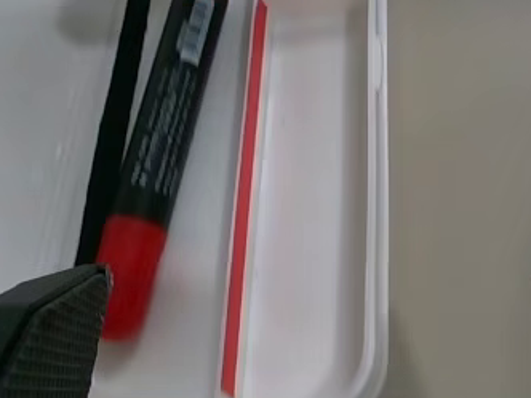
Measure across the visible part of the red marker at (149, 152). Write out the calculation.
Real size ≈ 1.5 cm
Endpoints: (128, 147), (185, 162)
Size in pixels = √((185 − 128)² + (162 − 147)²) = 59 px
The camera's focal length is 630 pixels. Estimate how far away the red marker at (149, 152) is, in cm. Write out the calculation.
Depth = focal length × real size ÷ size in pixels = 630 × 1.5 ÷ 59 = 16.0 cm
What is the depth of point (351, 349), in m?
0.148
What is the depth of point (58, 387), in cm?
7.8
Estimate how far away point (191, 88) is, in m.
0.173
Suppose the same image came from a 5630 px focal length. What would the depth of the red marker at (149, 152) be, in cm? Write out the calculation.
Depth = focal length × real size ÷ size in pixels = 5630 × 1.5 ÷ 59 = 143.1 cm
